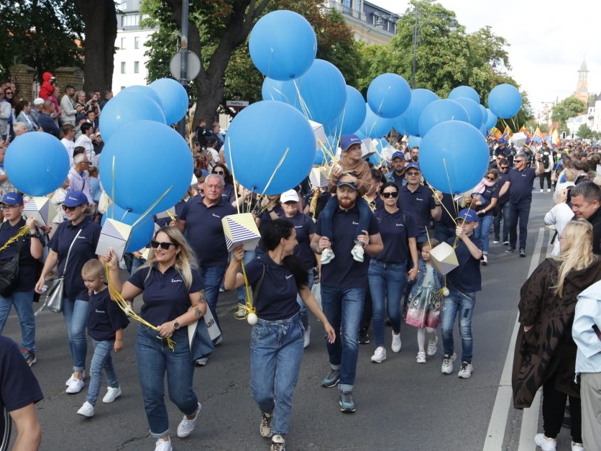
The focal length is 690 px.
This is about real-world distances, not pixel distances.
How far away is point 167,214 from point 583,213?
3924mm

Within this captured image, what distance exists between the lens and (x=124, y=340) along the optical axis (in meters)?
7.68

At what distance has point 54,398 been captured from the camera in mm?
5883

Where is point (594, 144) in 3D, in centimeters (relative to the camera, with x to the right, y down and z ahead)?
(2638, -723, 6157)

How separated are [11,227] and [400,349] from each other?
4.14m

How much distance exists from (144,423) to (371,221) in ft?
8.08

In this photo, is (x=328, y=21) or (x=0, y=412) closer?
(x=0, y=412)

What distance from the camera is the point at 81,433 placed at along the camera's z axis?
17.0 ft

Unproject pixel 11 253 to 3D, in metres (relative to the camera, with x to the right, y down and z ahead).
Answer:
(-2.71, 0.26, 6.48)

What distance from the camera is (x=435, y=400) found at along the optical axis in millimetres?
5962

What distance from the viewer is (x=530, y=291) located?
4817 millimetres

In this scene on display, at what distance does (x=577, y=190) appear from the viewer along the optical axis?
18.9 ft

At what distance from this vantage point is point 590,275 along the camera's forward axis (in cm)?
459

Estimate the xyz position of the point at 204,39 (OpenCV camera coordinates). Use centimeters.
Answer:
(-565, -1096, 4056)

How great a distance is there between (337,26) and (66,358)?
121 feet

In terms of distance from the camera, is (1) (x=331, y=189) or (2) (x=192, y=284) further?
(1) (x=331, y=189)

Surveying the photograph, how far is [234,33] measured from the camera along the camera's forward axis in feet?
69.5

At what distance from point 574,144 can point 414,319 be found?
45209 mm

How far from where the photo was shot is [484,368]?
22.3ft

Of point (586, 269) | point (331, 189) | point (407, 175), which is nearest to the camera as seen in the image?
point (586, 269)

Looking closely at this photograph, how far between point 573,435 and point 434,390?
4.97 ft

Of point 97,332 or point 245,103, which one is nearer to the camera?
point 97,332

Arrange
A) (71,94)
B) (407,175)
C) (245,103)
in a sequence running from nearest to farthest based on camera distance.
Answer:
1. (407,175)
2. (71,94)
3. (245,103)
